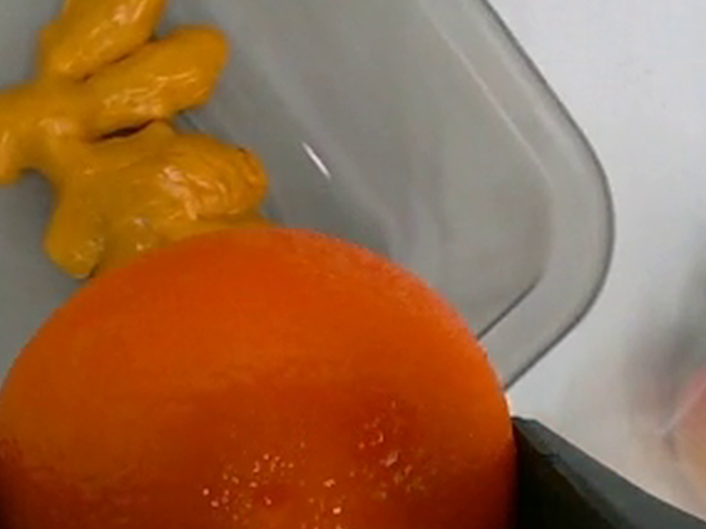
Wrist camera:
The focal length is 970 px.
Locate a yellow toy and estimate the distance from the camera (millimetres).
[105, 120], 317 millimetres
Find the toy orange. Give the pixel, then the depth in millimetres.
[249, 458], 107 millimetres
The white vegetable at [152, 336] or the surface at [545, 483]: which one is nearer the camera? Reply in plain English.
No white vegetable in view, so I can't say.
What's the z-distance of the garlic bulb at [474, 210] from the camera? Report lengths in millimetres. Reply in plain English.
This photo doesn't show any garlic bulb.
